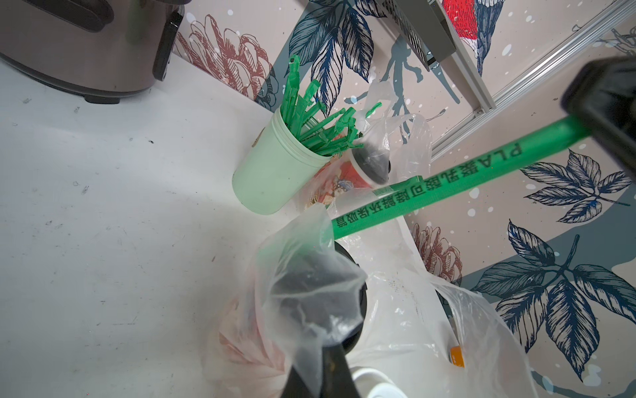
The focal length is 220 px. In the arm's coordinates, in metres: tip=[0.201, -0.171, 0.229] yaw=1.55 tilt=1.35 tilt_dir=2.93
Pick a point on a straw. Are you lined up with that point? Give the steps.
Straw: at (418, 194)
Where the gripper would land, going straight down: (165, 389)
Gap right in the image ≈ 0.011 m
Gap up in the image ≈ 0.036 m
Image right, in the arm's axes = (cos(yaw), sin(yaw)) = (cos(1.55), sin(1.55)) = (0.021, 1.000)
Image up, in the arm's axes = (-sin(yaw), cos(yaw)) = (-1.000, 0.021)
Move = gap right × image right + gap up × image up = 0.011 × (0.021, 1.000) + 0.036 × (-1.000, 0.021) = (-0.036, 0.012) m
New position = tip + move = (0.201, -0.171) + (-0.036, 0.012) = (0.165, -0.159) m
Length of the move = √((-0.036)² + 0.012²) = 0.038 m
Lined up (within 0.02 m)? 0.038 ≥ 0.02, so no
